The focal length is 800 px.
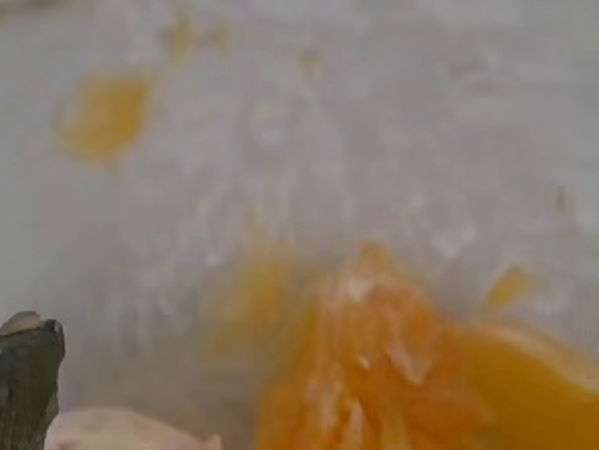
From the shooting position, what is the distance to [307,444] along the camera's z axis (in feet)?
0.373

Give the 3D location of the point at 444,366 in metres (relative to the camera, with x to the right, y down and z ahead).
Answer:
(0.022, 0.022, 0.121)

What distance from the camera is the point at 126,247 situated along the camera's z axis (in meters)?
0.146

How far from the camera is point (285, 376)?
5.26 inches

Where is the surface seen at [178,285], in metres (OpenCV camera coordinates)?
(-0.022, 0.011, 0.145)

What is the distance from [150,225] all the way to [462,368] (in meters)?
0.063

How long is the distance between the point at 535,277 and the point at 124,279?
0.250 ft

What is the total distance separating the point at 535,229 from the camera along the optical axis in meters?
0.154

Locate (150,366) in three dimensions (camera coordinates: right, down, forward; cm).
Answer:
(-2.7, 2.5, 14.0)

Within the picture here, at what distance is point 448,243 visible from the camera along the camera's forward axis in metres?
0.152

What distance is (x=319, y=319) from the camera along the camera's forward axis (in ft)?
0.424

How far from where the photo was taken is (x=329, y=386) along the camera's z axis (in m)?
0.119

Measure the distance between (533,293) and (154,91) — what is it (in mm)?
81

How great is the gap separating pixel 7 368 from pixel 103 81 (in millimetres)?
87

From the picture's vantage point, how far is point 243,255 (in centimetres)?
14.7

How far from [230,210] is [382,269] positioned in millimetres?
32

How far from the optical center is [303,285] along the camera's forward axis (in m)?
0.146
